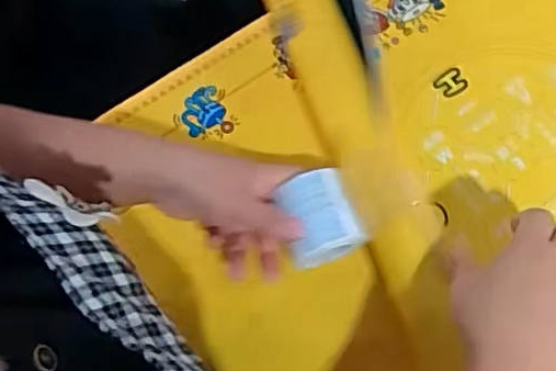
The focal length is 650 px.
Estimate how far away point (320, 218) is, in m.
0.513
